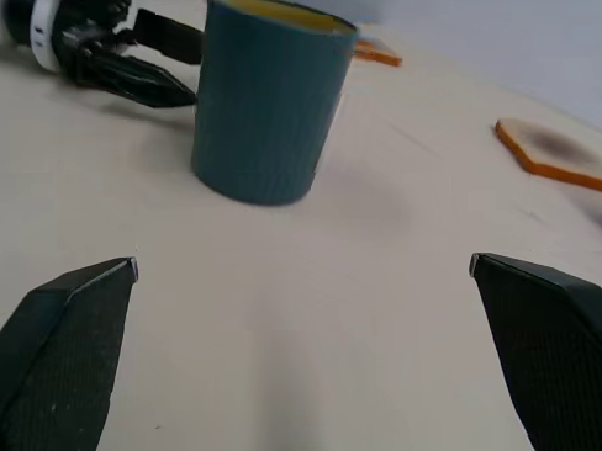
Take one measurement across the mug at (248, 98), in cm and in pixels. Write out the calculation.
Real span ≈ 7.3 cm
Endpoints: (198, 87), (333, 117)
Span in pixels = √((333 - 198)² + (117 - 87)²) = 138 px
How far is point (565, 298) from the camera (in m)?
0.073
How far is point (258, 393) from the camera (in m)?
0.166
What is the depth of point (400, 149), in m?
0.391
